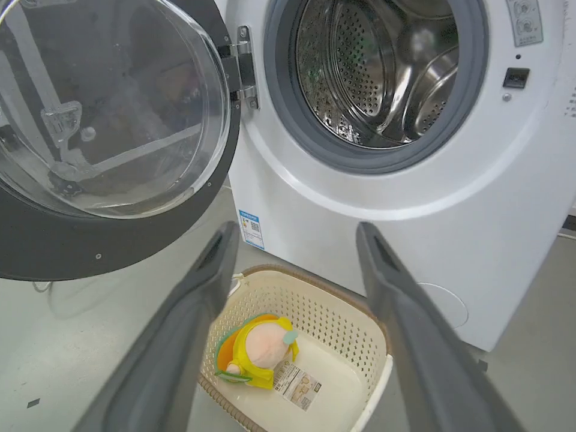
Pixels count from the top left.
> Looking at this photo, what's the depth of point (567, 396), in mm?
475
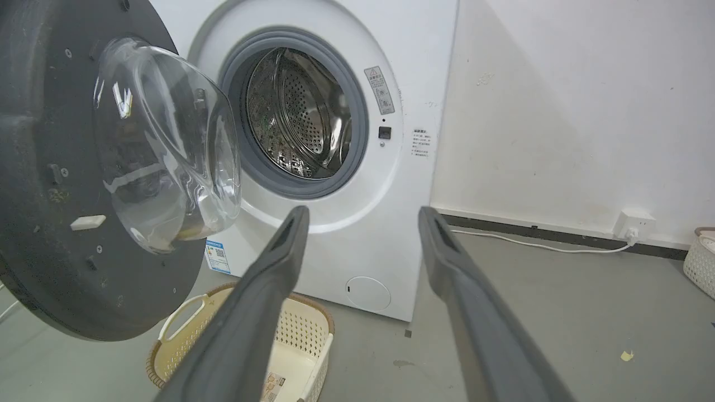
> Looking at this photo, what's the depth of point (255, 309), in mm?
71
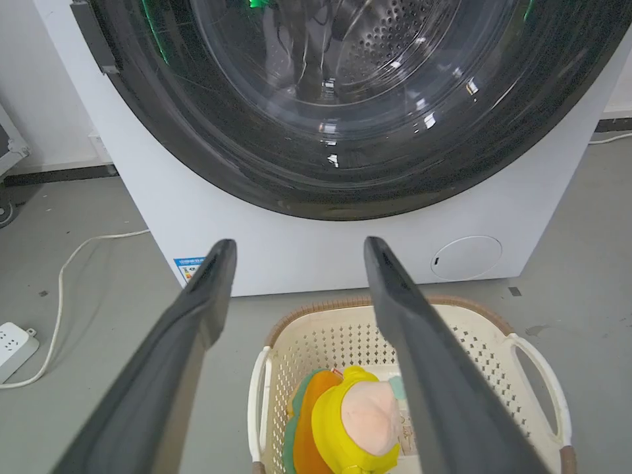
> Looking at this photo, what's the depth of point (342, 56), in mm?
362
